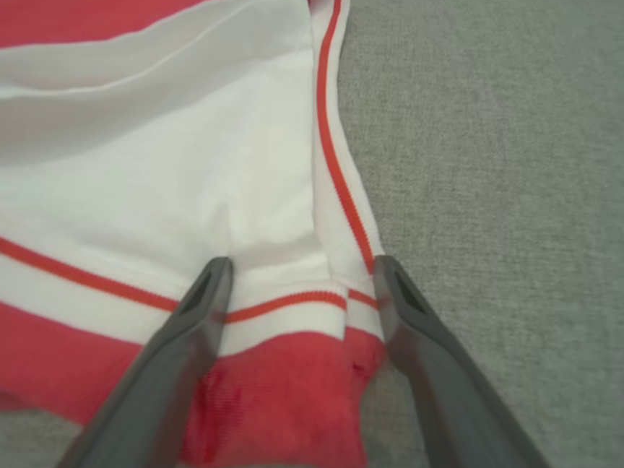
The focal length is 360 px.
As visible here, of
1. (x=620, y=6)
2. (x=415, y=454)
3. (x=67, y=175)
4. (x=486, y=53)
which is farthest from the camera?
(x=620, y=6)

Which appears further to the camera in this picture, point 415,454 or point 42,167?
point 42,167

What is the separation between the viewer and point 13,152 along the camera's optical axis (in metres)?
0.107

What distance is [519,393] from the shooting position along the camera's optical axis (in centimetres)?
8.8

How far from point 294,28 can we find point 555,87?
10.3 cm

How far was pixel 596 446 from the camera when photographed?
0.272 ft

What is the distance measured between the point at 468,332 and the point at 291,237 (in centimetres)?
5.2

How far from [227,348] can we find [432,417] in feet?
0.159

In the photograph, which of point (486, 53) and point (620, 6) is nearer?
point (486, 53)

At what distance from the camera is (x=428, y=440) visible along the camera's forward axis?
0.070m

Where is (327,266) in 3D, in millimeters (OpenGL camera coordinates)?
(4, -9, -97)

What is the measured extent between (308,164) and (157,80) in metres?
0.061

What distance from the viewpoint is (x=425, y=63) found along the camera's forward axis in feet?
0.477

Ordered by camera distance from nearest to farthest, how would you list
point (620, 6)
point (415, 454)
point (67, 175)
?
point (415, 454) → point (67, 175) → point (620, 6)

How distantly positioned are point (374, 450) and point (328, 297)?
0.036 m

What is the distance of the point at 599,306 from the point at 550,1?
16.3cm

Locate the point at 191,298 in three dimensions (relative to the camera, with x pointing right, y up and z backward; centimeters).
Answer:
(-2.9, -1.6, -8.4)

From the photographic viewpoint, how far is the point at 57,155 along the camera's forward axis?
0.362 ft

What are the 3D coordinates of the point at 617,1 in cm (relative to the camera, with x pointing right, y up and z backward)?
(15.8, 12.0, -18.5)

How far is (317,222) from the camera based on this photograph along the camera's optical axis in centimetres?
10.5

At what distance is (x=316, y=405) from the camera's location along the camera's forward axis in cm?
7.7

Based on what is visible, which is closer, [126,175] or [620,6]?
[126,175]

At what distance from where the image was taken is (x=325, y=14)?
0.495ft
